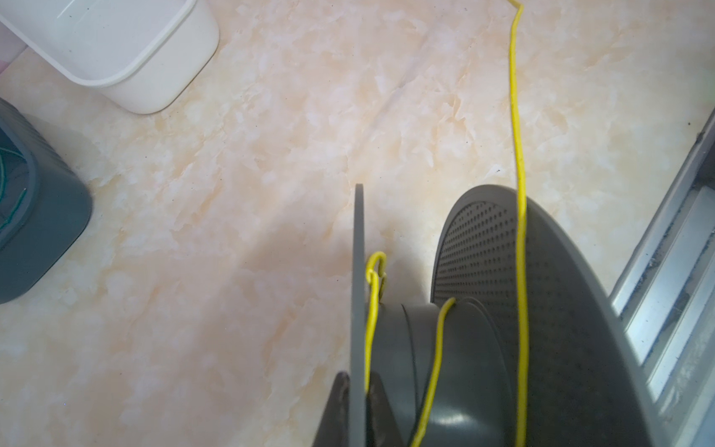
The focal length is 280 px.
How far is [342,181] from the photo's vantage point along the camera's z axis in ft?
0.950

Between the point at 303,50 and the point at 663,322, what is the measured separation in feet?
1.401

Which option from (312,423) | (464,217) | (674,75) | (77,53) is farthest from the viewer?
(77,53)

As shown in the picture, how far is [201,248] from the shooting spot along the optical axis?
0.285m

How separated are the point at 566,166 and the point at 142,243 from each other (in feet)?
1.418

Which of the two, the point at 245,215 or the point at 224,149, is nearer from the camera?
the point at 245,215

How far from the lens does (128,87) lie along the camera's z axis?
279mm

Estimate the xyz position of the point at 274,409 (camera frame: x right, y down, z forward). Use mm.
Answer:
(-73, 153, 245)

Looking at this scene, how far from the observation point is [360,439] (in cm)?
6.3

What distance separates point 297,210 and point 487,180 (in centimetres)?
19.1

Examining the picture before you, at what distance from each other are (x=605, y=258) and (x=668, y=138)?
0.131 m

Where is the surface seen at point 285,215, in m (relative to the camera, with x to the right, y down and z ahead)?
(-0.074, -0.008, 0.286)

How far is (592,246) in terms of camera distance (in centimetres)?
25.5

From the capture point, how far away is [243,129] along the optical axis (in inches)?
12.36

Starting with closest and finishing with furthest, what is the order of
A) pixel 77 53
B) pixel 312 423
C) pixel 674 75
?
pixel 312 423 → pixel 674 75 → pixel 77 53

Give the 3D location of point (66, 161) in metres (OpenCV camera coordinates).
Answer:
(-0.337, -0.067, 0.324)

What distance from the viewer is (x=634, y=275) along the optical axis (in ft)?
0.809

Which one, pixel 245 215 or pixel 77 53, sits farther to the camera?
pixel 77 53

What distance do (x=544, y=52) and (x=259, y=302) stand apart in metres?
0.381

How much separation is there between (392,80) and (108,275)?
0.355 metres

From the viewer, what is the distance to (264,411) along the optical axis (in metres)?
0.245

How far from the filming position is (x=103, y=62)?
0.351 meters

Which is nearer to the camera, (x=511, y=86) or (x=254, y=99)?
(x=511, y=86)
